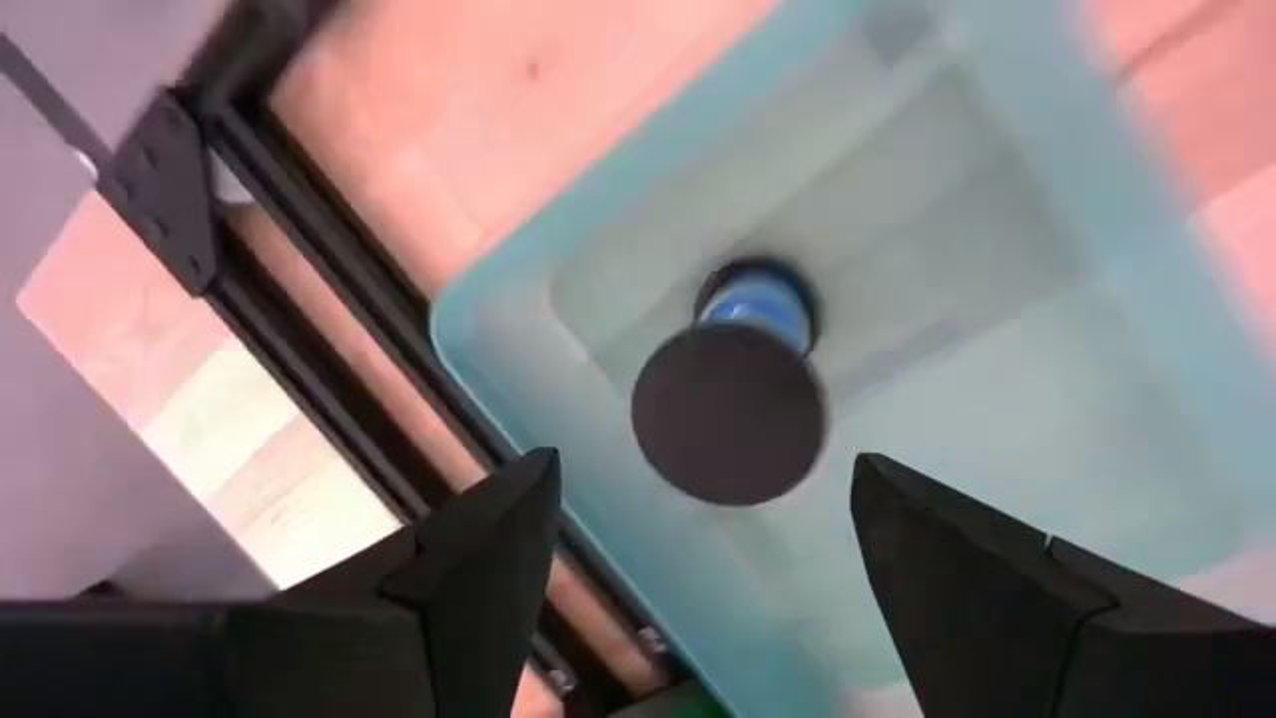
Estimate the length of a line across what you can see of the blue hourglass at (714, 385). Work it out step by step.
Physical span ≈ 4.2 cm
Edges: (633, 394), (813, 375)
Apparent span = sqrt((813 - 633)^2 + (394 - 375)^2) = 181 px
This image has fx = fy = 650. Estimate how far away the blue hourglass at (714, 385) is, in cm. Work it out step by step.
Depth = focal length * physical span / apparent span = 650 * 4.2 / 181 = 15.1 cm
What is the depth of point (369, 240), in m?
0.269
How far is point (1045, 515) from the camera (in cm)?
24.4
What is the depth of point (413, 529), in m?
0.075
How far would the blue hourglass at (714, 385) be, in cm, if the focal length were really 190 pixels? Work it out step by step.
Depth = focal length * physical span / apparent span = 190 * 4.2 / 181 = 4.4 cm
